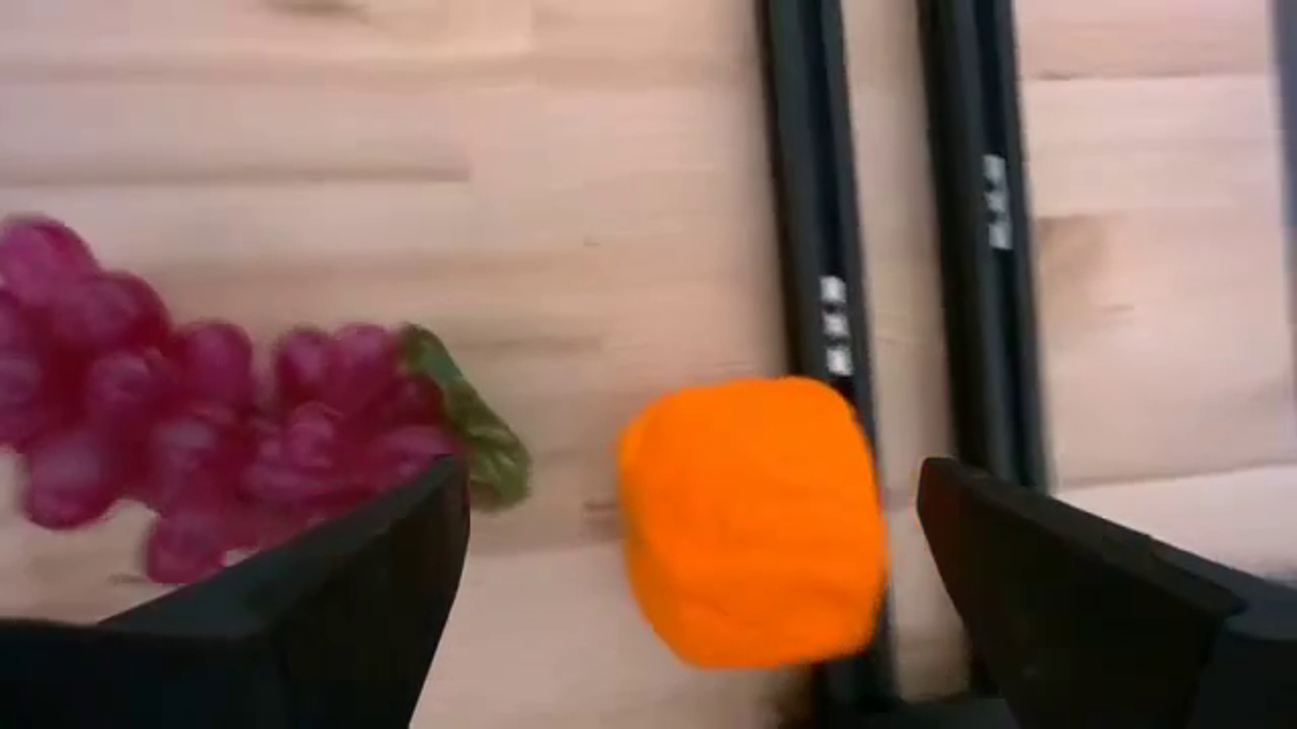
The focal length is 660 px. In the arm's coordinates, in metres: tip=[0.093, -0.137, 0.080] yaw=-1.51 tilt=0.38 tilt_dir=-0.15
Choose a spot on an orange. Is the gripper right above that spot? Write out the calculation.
Orange: pixel (750, 515)
Where the gripper would land: (663, 442)
Gap right in the image ~ 0.021 m
Gap up in the image ~ -0.018 m
Image right, in the arm's axes = (cos(yaw), sin(yaw)) = (cos(-1.51), sin(-1.51)) = (0.061, -0.998)
Image up, in the arm's axes = (-sin(yaw), cos(yaw)) = (0.998, 0.061)
Move = gap right * image right + gap up * image up = 0.021 * (0.061, -0.998) + (-0.018) * (0.998, 0.061) = (-0.017, -0.022) m
Goal = tip + move = (0.093, -0.137) + (-0.017, -0.022) = (0.076, -0.159) m
Length of the move = sqrt((-0.017)**2 + (-0.022)**2) = 0.028 m
Lined up (within 0.02 m)? 0.028 >= 0.02, so no
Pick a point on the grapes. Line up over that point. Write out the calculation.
Grapes: pixel (185, 408)
Where the gripper would land: (663, 442)
Gap right in the image ~ -0.117 m
Gap up in the image ~ 0.009 m
Image right, in the arm's axes = (cos(yaw), sin(yaw)) = (cos(-1.51), sin(-1.51)) = (0.061, -0.998)
Image up, in the arm's axes = (-sin(yaw), cos(yaw)) = (0.998, 0.061)
Move = gap right * image right + gap up * image up = -0.117 * (0.061, -0.998) + 0.009 * (0.998, 0.061) = (0.002, 0.117) m
Goal = tip + move = (0.093, -0.137) + (0.002, 0.117) = (0.095, -0.020) m
Length of the move = sqrt(0.002**2 + 0.117**2) = 0.117 m
Lined up to begin with (within 0.02 m)? 0.117 >= 0.02, so no
